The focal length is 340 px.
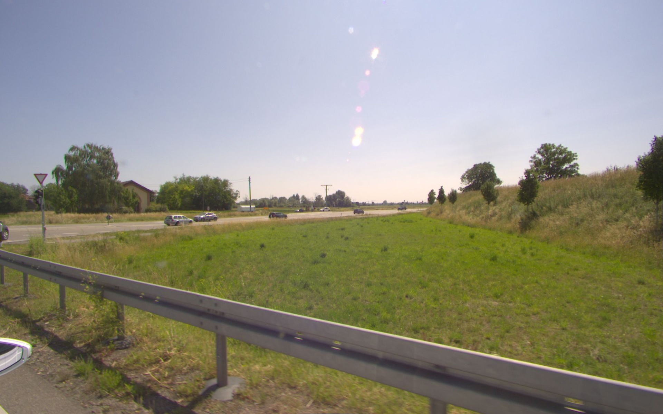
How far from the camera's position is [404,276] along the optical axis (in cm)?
1608

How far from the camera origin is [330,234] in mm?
38933

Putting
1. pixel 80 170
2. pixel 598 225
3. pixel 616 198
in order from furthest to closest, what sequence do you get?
pixel 80 170 → pixel 616 198 → pixel 598 225

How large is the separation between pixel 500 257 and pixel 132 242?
1026 inches

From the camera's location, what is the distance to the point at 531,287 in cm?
1427

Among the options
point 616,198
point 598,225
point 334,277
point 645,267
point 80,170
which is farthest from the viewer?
point 80,170

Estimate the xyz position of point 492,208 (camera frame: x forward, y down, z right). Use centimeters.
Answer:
(5122, -75, 2422)

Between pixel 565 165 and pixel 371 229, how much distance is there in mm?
41801

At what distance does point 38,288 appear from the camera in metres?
6.84

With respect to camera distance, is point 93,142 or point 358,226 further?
point 93,142

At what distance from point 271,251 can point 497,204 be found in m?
40.1

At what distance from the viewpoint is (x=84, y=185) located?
73881mm

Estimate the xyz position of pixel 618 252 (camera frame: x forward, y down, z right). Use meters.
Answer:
(20.18, 2.21, 17.09)

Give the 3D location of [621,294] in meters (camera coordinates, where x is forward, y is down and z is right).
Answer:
(13.27, 3.05, 11.32)

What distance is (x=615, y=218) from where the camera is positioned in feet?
81.4

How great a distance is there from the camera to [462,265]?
18948 mm

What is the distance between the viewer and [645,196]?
2163 centimetres

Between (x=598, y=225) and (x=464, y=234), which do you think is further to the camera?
(x=464, y=234)

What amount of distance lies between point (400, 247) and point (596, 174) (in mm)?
24677

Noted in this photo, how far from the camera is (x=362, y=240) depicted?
32.1 m

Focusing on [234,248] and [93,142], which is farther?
[93,142]

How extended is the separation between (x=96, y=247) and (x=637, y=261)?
1255 inches

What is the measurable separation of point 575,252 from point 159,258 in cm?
2774
